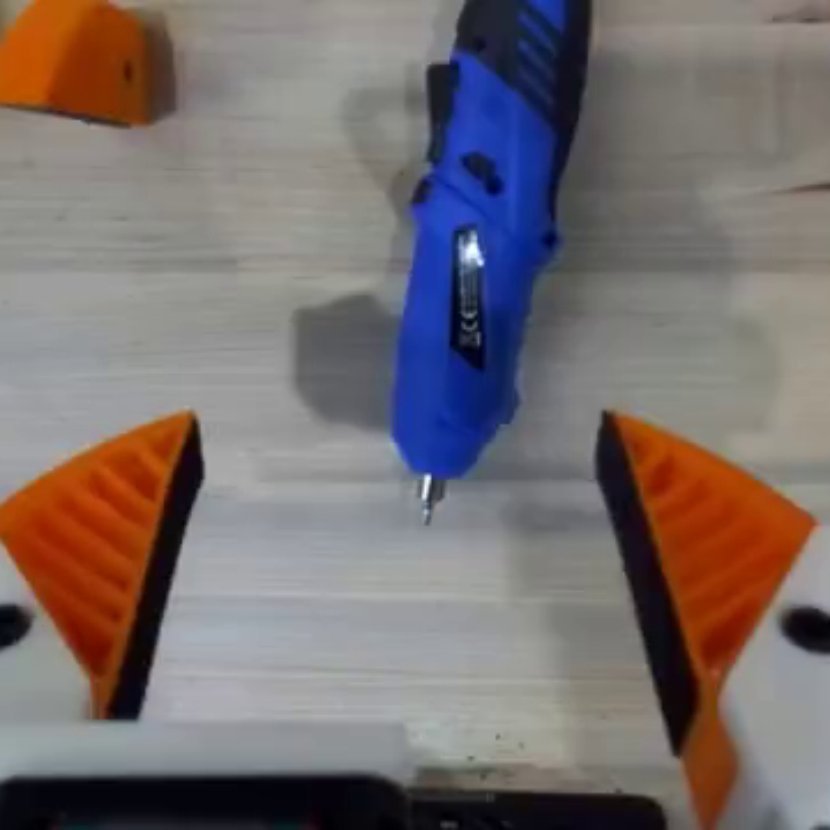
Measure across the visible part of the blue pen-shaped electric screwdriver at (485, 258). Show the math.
Physical span ≈ 4.7 cm
Edges: (417, 251), (545, 265)
Span in the image = √((545 − 417)² + (265 − 251)²) = 129 px
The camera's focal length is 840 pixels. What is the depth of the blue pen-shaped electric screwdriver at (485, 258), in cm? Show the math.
Depth = focal length × physical span ÷ span in the image = 840 × 4.7 ÷ 129 = 30.6 cm
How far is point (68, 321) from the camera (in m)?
0.353
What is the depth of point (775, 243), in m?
0.330
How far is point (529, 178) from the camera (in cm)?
29.1
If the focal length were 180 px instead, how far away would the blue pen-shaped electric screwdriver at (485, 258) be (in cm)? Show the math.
Depth = focal length × physical span ÷ span in the image = 180 × 4.7 ÷ 129 = 6.6 cm
